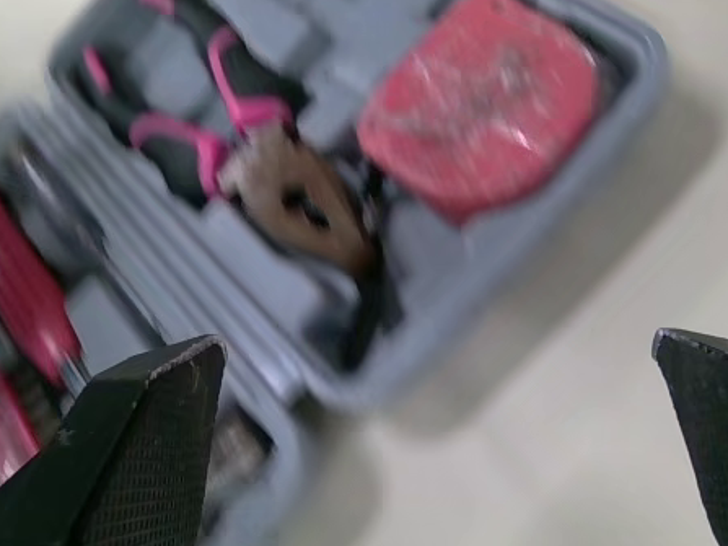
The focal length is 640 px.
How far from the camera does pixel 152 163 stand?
22.6 cm

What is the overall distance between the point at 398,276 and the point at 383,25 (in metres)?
0.085

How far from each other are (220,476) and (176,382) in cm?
9.3

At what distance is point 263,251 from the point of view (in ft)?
0.608

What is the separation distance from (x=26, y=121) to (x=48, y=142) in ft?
0.061

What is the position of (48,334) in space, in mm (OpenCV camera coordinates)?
(-105, 21, 213)

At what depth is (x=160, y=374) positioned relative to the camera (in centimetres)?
7.8

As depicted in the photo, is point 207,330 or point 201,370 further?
point 207,330

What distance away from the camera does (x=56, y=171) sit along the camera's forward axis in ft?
0.829

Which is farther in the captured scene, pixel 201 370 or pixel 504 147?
pixel 504 147

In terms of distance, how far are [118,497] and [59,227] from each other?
20.2 cm

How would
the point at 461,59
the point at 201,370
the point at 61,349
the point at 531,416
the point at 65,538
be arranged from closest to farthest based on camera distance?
the point at 65,538, the point at 201,370, the point at 531,416, the point at 461,59, the point at 61,349

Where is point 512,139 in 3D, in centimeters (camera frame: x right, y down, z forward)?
(3.7, -3.3, 15.8)

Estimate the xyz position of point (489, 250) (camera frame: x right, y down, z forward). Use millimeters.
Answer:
(31, -5, 157)

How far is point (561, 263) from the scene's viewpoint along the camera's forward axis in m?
0.155

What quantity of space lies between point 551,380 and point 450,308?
2.9cm

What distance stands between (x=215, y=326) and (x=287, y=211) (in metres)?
0.040

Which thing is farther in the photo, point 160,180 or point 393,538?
point 160,180

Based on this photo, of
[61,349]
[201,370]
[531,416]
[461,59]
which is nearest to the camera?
[201,370]

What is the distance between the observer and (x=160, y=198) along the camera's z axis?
0.219 metres

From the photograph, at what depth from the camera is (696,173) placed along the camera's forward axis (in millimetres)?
150

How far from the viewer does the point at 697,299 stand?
14.1 centimetres

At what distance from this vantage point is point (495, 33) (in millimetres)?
170
